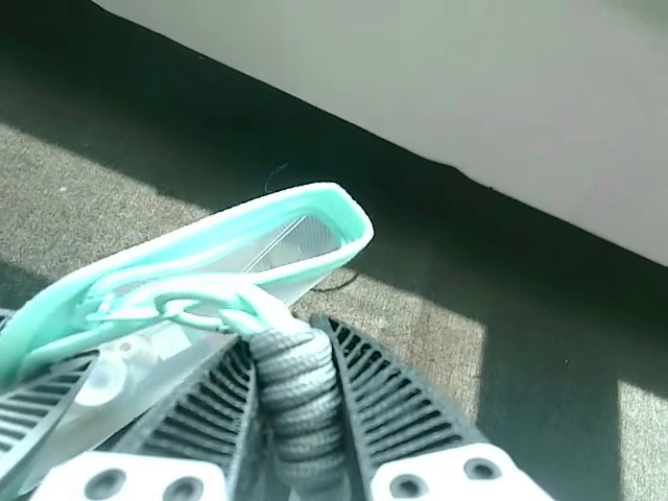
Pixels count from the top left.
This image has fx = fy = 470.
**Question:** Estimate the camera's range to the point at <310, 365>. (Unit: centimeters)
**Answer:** Close to 10.6 cm.

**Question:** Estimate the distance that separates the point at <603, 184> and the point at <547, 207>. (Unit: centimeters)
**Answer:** It's about 6.1 cm.

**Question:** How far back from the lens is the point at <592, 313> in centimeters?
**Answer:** Close to 47.4 cm.

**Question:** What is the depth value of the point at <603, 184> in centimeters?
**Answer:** Depth: 47.7 cm.

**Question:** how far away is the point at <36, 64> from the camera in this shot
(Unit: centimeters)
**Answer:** 44.2 cm, roughly.

